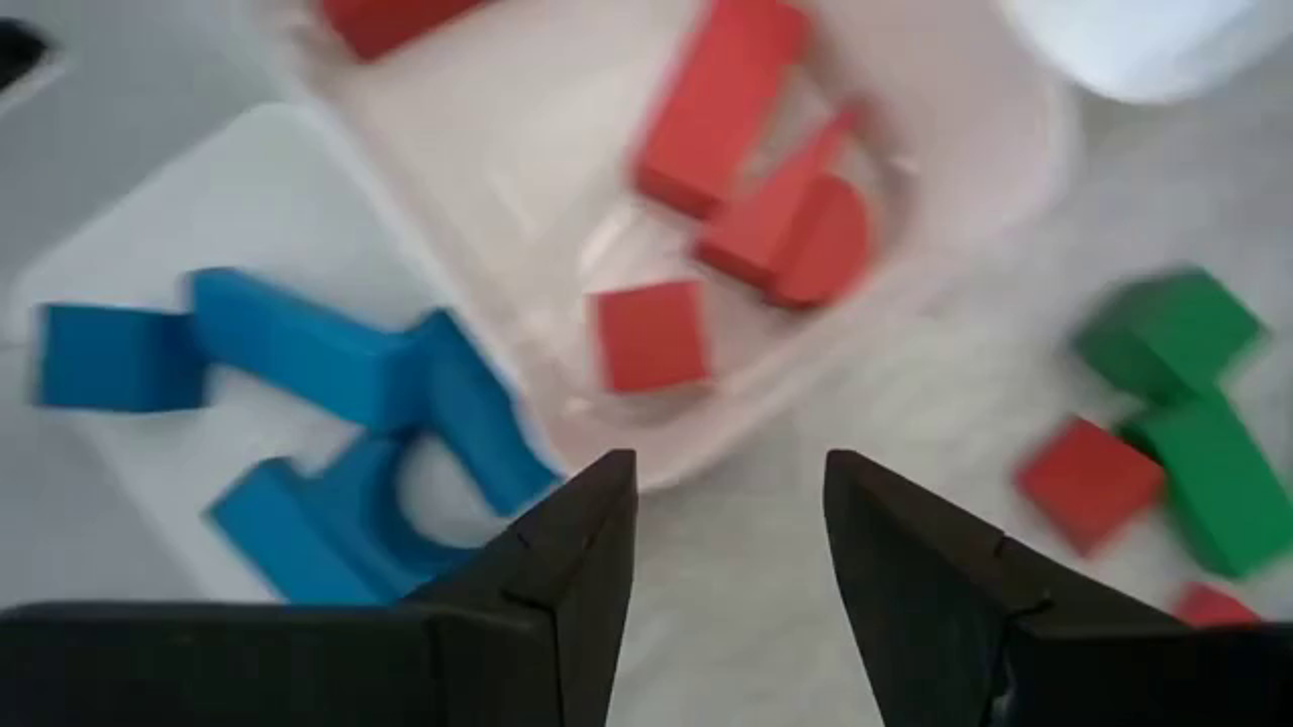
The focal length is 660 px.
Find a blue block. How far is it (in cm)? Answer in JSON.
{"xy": [124, 364], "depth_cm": 18.0}
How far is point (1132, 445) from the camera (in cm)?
21.7
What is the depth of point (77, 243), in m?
0.21
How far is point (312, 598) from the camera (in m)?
0.19
